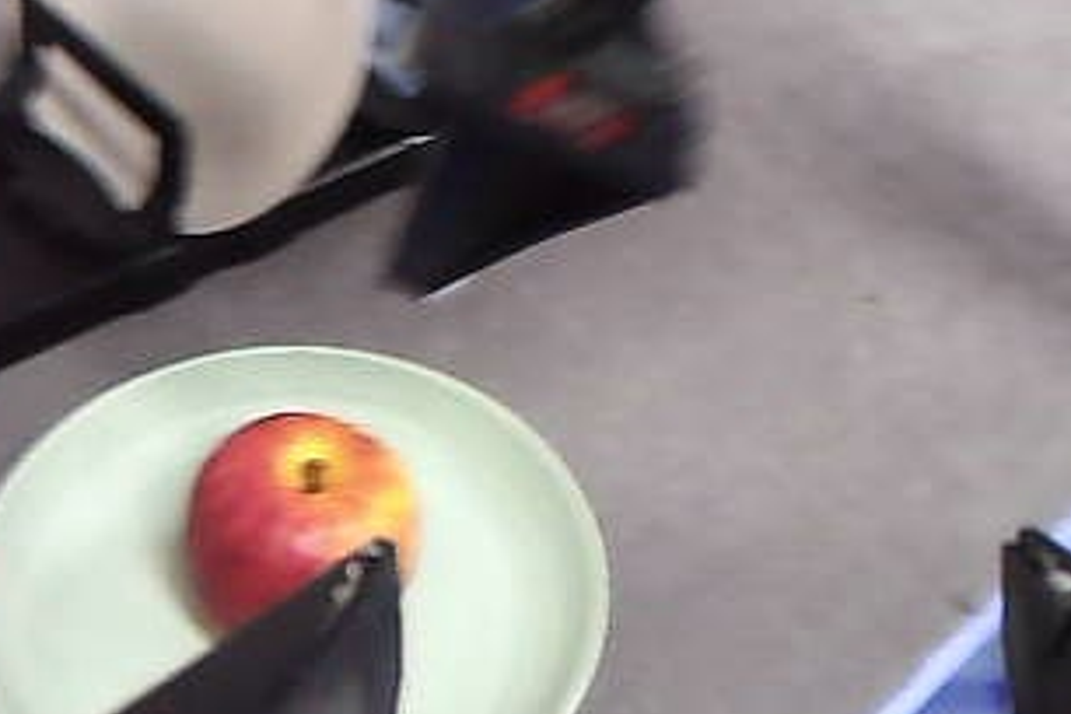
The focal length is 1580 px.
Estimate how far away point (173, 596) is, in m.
0.526
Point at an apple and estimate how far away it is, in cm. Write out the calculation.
Pixel: (299, 516)
Opposite edges: (184, 545), (409, 468)
Apparent span = sqrt((409 - 184)**2 + (545 - 468)**2) = 238 px
Physical span ~ 7.2 cm
Distance = focal length * physical span / apparent span = 1580 * 7.2 / 238 = 47.8 cm
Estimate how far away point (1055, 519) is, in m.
0.643
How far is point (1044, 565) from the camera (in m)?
0.123
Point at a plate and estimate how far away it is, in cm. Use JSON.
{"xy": [488, 600], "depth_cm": 54.7}
